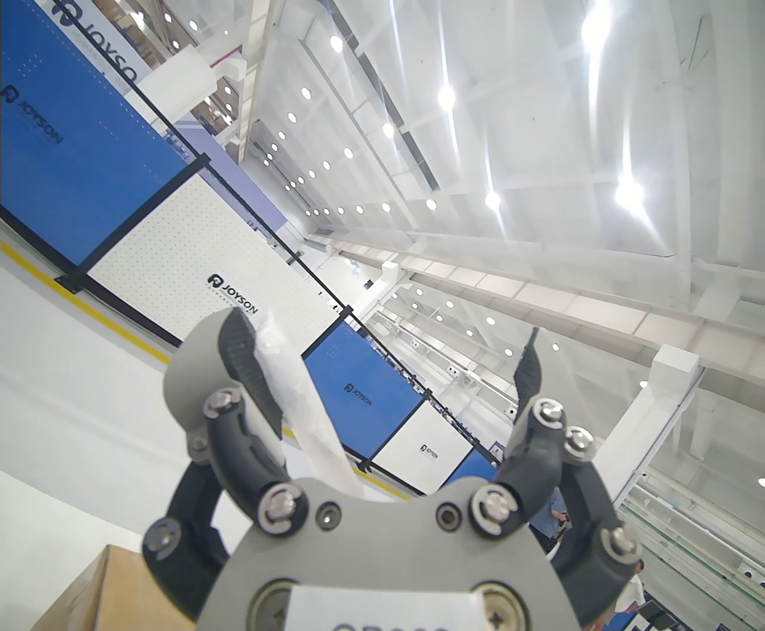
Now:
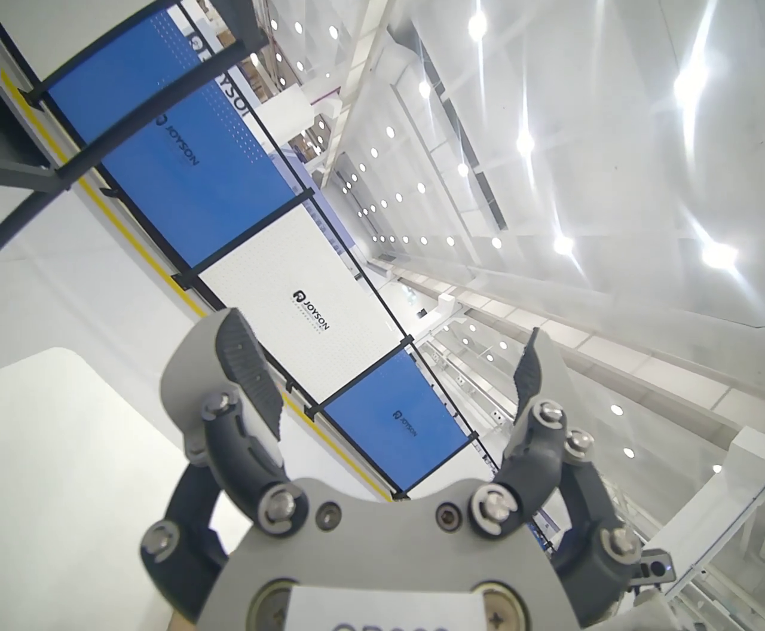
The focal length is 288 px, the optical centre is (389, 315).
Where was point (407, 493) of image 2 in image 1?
[372, 460]
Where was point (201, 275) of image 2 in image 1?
[90, 272]
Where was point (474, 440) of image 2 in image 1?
[429, 396]
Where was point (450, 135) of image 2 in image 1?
[370, 93]
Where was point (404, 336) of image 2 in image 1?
[342, 308]
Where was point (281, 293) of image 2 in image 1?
[192, 279]
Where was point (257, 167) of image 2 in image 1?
[138, 138]
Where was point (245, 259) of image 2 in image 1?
[145, 248]
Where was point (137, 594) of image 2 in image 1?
out of view
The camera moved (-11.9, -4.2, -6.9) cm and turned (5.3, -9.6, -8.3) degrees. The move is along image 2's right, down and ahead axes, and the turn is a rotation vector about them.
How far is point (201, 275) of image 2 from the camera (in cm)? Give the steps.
Same point in image 1: (90, 272)
Lens distortion: too large to triangulate
Estimated depth ≈ 207.7 cm
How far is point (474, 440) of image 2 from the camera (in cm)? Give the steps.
Same point in image 1: (429, 396)
Lens distortion: small
Without the rotation = (429, 396) rotated by (-5.3, 9.6, 8.3) degrees = (467, 438)
Parallax in x = 467 - 474 = -7 px, too small to triangulate
Estimated depth ≈ 317.5 cm
